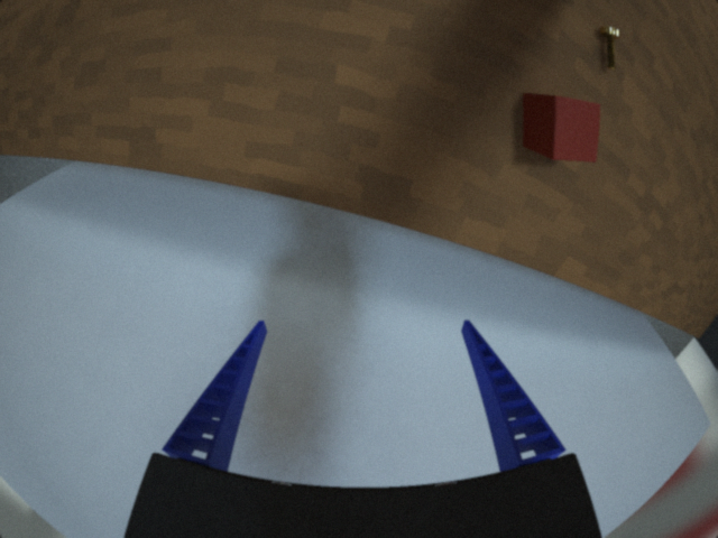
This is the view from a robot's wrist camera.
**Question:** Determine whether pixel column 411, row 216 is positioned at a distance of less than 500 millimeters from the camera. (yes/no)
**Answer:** yes

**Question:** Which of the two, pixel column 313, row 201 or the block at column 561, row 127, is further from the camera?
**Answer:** pixel column 313, row 201

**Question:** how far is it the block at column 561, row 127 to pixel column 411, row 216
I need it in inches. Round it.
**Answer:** 6 inches

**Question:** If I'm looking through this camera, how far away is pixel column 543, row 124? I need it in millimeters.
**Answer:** 148 millimeters

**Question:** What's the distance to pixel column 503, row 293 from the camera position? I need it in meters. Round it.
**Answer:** 0.46 meters

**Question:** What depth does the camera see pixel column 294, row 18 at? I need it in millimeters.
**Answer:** 137 millimeters

